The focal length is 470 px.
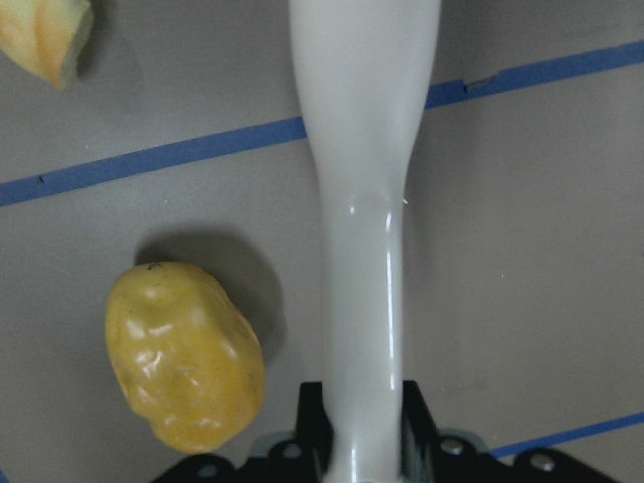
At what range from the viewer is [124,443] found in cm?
27.3

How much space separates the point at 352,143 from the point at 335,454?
0.283 ft

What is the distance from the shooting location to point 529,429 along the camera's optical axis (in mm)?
307

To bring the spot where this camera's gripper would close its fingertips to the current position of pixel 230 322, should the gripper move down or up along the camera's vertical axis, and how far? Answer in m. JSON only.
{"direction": "up", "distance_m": 0.023}

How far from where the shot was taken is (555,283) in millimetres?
261

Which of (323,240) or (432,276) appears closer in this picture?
(323,240)

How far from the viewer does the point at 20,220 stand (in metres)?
0.213

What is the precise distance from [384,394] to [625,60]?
19.6 centimetres

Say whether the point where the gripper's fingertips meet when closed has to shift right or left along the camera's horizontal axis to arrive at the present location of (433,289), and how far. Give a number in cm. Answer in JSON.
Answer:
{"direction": "right", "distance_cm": 4.7}

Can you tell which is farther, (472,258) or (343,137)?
(472,258)

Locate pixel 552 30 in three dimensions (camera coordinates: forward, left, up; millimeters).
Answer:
(206, -102, 94)

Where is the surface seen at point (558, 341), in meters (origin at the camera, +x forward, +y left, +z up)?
(0.279, -0.141, -0.059)

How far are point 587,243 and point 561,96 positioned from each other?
0.273ft

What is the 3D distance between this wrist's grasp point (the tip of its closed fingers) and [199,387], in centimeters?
7.3

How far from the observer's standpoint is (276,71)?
200 mm

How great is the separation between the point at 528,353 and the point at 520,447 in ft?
0.257

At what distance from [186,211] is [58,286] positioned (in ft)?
0.246

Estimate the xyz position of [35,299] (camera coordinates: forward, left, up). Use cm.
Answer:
(23.0, 14.2, -2.8)

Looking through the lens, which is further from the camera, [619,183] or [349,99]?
[619,183]

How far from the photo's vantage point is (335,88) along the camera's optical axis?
4.75 inches

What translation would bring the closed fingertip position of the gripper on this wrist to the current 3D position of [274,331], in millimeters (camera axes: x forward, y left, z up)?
(93, 39, 10)

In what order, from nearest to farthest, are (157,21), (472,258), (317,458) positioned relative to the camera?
(317,458), (157,21), (472,258)

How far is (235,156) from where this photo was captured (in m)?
0.213

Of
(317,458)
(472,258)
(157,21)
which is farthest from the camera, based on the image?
(472,258)

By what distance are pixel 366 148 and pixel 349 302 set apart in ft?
0.137

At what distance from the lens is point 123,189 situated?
0.213m

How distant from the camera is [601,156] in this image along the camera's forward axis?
0.233 meters
